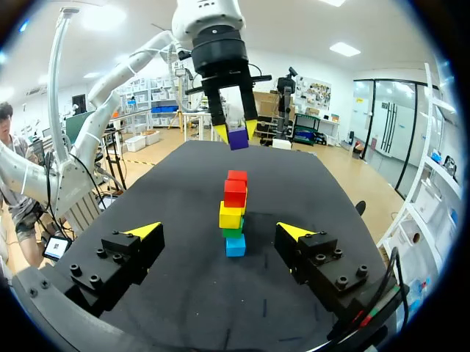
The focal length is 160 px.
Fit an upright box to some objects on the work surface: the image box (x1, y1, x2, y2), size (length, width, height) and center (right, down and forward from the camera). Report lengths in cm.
- blue cube: [225, 234, 246, 257]; [3.0, 2.0, 3.1]; [0.2, 12.2, 24.0] cm

